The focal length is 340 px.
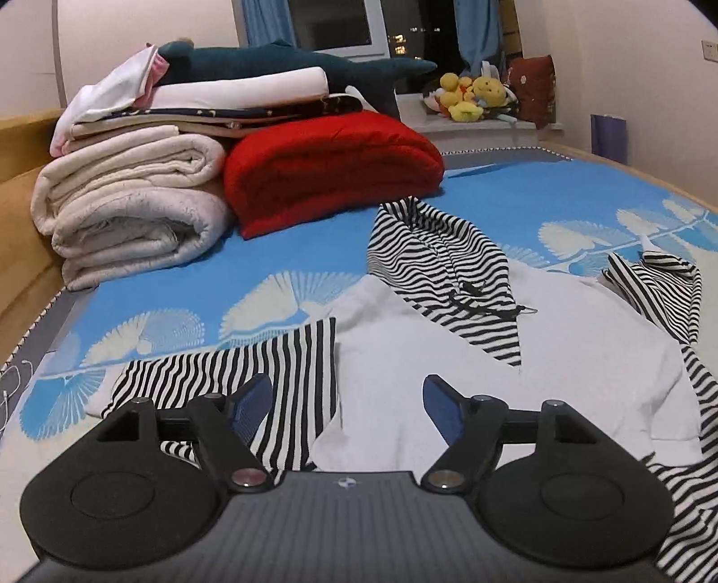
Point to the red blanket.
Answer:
(332, 171)

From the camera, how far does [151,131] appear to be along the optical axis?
643 mm

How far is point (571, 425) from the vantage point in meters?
0.075

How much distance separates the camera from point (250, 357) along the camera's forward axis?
400 mm

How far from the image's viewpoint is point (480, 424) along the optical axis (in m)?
0.082

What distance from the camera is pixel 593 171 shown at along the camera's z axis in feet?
3.113

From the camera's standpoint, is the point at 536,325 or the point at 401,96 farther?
the point at 401,96

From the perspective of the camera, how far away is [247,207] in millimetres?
755

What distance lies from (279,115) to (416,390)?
2.466ft

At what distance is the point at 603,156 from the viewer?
1108mm

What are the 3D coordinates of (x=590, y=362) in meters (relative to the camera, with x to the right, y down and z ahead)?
(0.278, 0.070, 0.311)

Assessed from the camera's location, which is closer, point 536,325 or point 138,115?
point 536,325

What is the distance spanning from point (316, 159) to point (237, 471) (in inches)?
29.74

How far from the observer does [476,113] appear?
1229mm

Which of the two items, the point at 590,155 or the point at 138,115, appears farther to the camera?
the point at 590,155

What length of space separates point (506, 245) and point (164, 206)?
737mm

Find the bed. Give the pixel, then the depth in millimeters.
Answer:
[471,197], 816 millimeters

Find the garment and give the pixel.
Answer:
[449, 359]

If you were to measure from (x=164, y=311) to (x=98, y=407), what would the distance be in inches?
9.89

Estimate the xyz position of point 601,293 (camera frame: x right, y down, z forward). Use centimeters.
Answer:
(38.2, -1.2, 40.4)
